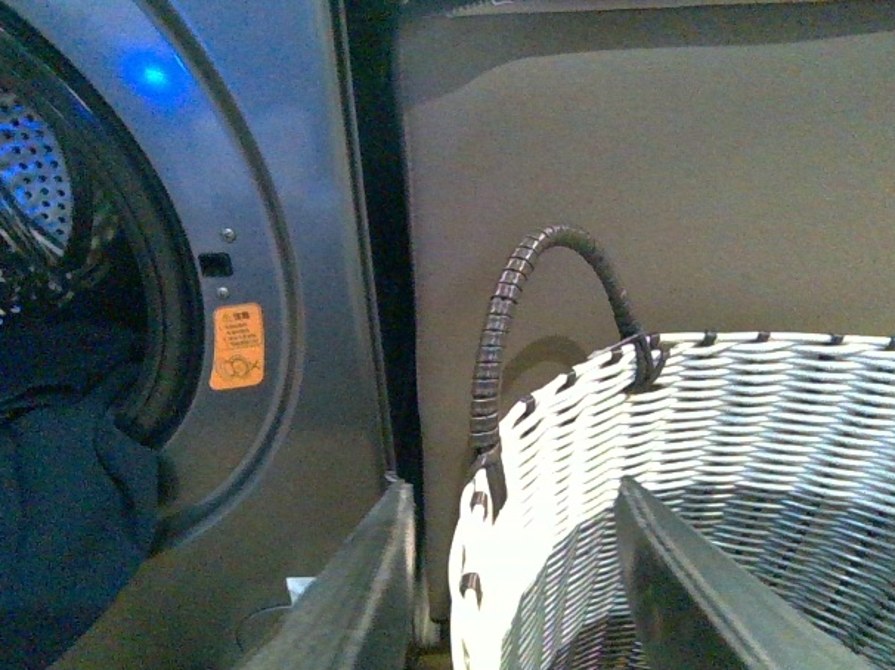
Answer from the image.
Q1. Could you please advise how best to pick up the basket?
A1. Grip its curved handle gently

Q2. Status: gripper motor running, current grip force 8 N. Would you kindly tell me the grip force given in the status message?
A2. 8 N

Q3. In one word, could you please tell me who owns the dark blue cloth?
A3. Unknown

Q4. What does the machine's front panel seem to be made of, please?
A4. It seems to be made of smooth grey metal.

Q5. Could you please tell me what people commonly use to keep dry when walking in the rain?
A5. An umbrella or raincoat

Q6. In the approach direction, what's the distance between the fingertips and the white woven basket at 748,428? Answer in m. No need to be exact.
A6. 0.24

